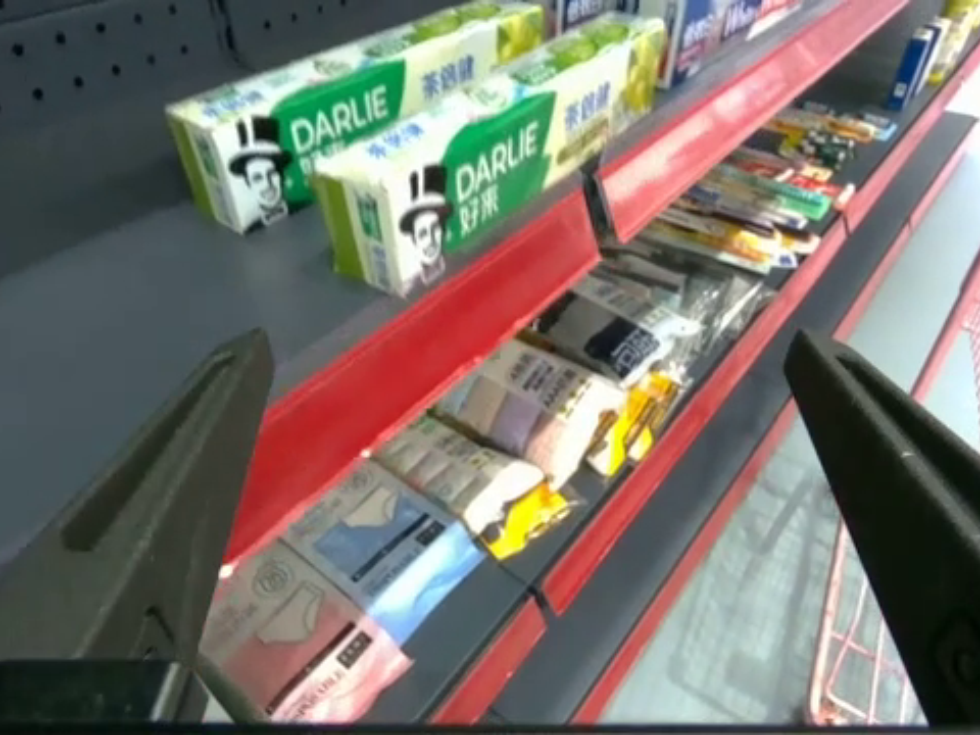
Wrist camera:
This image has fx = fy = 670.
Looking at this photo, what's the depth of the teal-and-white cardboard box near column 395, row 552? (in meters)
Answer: From where the picture was taken, the teal-and-white cardboard box near column 395, row 552 is about 0.605 meters away.
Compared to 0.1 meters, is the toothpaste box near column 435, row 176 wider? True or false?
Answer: false
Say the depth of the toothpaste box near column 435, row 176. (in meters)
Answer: The camera is separated from the toothpaste box near column 435, row 176 by 0.249 meters.
